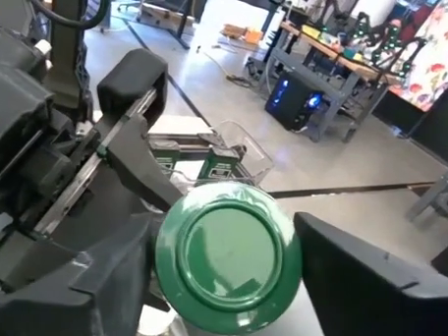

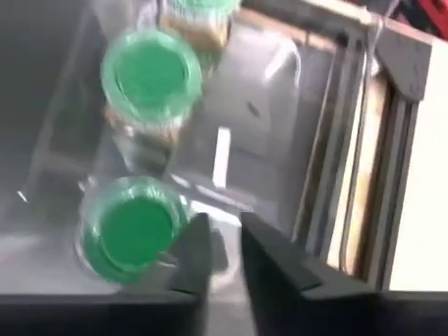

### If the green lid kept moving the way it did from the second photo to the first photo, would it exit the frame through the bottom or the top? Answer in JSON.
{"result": "the bottom"}

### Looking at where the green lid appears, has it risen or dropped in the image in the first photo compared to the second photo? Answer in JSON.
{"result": "dropped"}

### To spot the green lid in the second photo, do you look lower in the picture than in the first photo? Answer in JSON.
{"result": "no"}

